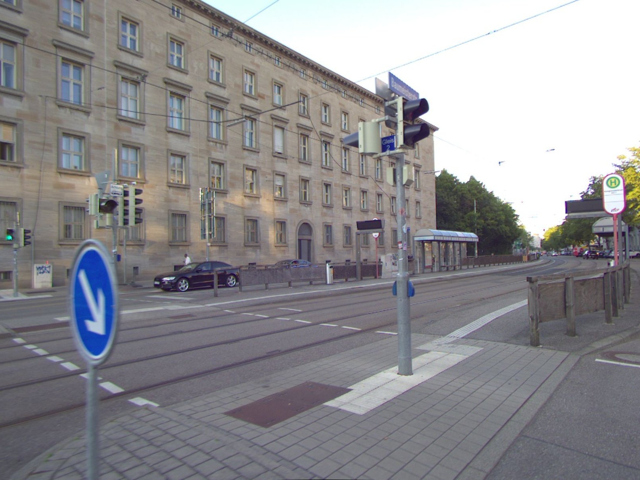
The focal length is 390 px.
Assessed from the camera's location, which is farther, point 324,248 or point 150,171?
point 324,248

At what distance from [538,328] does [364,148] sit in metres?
5.02

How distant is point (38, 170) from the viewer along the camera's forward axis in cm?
2272

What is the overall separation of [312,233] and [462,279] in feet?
67.6

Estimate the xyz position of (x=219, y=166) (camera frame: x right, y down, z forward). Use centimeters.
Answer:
(-813, -575, 3215)

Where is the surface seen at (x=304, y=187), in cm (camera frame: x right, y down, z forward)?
(-157, -508, 3962)

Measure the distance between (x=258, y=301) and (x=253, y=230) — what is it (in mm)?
22240

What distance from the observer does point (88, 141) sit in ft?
81.0

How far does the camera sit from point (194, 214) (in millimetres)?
29997

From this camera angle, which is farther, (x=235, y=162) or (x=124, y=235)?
(x=235, y=162)

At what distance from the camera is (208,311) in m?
11.2

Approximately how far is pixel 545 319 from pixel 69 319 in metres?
10.4

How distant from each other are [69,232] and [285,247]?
17.6 meters

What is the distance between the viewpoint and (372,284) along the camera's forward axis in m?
17.9

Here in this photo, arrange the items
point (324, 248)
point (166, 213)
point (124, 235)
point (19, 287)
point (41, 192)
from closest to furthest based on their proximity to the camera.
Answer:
point (19, 287) < point (41, 192) < point (124, 235) < point (166, 213) < point (324, 248)

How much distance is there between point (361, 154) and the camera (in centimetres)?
482

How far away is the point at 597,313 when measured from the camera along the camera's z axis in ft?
28.0

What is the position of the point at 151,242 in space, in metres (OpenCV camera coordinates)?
(-11.66, 0.16, 27.46)

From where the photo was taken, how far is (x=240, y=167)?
3331 cm

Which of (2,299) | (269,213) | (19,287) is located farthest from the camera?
(269,213)

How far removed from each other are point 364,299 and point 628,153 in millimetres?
48858

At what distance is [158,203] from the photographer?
27.9 metres
